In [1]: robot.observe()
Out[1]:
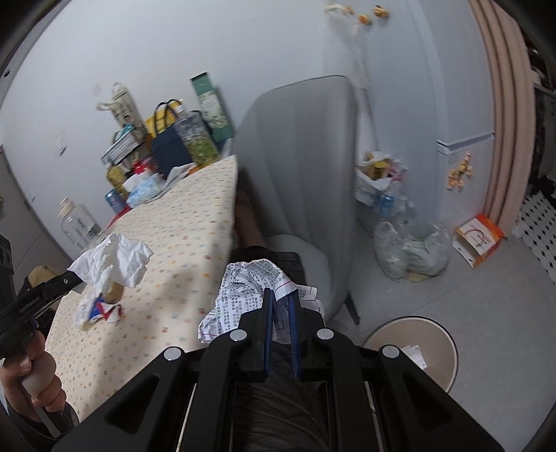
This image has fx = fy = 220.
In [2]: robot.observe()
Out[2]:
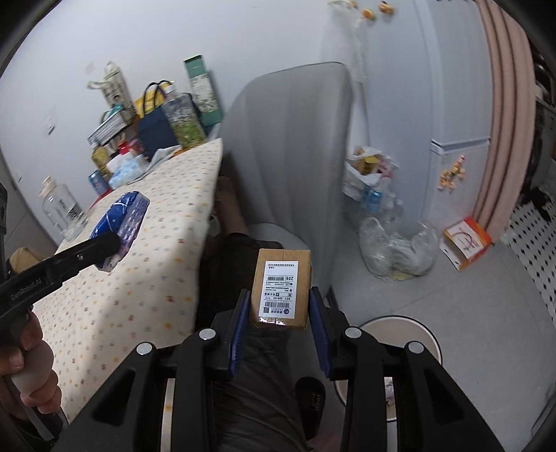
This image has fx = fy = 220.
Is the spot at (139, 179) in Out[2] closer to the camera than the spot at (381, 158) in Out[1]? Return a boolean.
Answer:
true
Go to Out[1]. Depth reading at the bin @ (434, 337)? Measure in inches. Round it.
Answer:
14 inches
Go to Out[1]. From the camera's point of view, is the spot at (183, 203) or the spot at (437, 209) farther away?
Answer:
the spot at (437, 209)
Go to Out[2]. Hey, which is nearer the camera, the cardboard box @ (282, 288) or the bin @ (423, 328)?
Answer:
the cardboard box
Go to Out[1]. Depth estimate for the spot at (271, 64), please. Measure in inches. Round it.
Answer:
32 inches
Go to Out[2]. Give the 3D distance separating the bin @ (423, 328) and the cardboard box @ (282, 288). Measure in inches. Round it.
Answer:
17 inches
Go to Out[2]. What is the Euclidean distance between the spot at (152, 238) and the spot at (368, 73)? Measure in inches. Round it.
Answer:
42 inches
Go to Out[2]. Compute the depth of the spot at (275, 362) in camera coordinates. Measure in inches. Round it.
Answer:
12 inches
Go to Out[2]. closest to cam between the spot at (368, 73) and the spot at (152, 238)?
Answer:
the spot at (152, 238)
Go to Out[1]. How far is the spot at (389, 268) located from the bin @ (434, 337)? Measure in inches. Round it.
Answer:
21 inches
